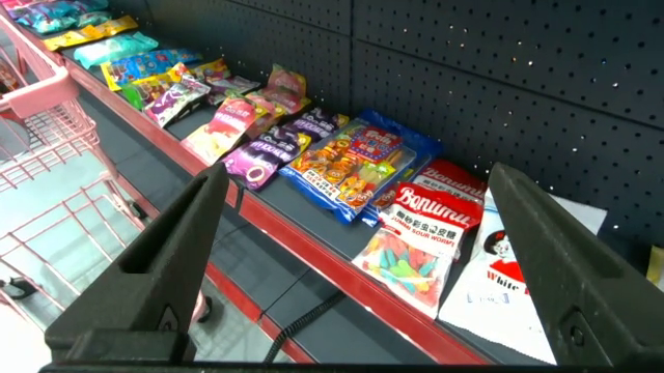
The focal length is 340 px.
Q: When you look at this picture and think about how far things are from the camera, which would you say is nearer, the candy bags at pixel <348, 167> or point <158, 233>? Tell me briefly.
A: Going with point <158, 233>.
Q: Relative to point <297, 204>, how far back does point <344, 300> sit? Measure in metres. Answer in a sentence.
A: It's 0.301 m farther away.
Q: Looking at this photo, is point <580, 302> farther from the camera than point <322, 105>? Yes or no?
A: no
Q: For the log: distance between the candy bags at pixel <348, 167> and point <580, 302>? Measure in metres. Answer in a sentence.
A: My estimate is 0.485 m.
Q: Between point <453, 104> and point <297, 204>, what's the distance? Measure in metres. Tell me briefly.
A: About 0.307 m.
